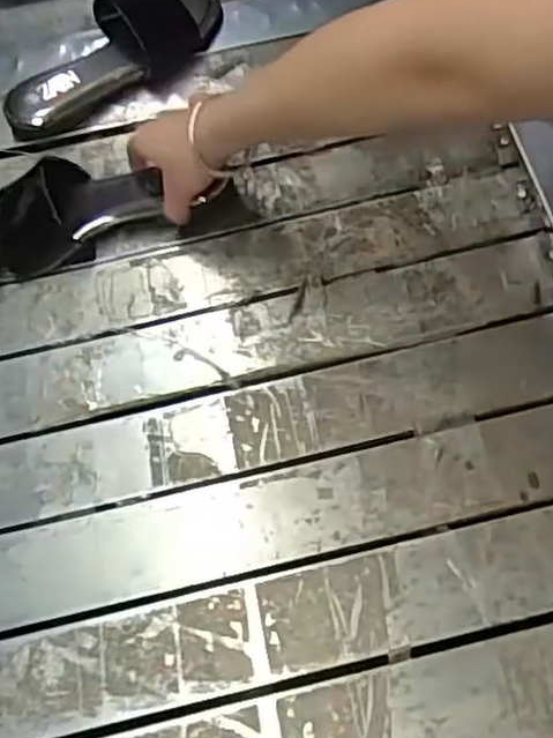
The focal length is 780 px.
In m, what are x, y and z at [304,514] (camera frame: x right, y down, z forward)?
(0.019, 0.096, 0.534)

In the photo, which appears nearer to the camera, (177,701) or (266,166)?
(177,701)

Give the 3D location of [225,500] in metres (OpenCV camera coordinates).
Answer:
(-0.034, 0.088, 0.544)

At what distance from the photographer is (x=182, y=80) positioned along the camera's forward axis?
0.708 metres

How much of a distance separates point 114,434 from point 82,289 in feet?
0.421

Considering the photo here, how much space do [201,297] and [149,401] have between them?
9.2 cm

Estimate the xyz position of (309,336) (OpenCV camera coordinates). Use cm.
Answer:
(2.5, -2.5, 59.2)

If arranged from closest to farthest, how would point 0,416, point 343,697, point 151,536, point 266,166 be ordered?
point 343,697 → point 151,536 → point 0,416 → point 266,166

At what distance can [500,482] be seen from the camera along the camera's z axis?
0.526 m

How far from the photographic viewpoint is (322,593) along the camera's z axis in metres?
0.511

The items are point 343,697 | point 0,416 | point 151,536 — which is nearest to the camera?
point 343,697

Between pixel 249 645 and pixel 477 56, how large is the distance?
1.204 feet

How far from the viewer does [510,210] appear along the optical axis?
2.009 feet

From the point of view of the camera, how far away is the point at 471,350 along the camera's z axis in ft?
1.868

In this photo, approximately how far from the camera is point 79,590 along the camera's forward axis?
1.724 feet

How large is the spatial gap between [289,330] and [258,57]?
28.4 cm

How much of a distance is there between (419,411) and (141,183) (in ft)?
0.979

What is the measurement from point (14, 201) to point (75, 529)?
0.282 metres

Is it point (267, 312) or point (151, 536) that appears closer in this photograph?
point (151, 536)

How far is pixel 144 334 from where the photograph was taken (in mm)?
609

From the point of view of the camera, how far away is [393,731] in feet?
1.554

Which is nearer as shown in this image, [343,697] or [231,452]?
[343,697]

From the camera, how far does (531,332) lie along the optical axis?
1.867 ft
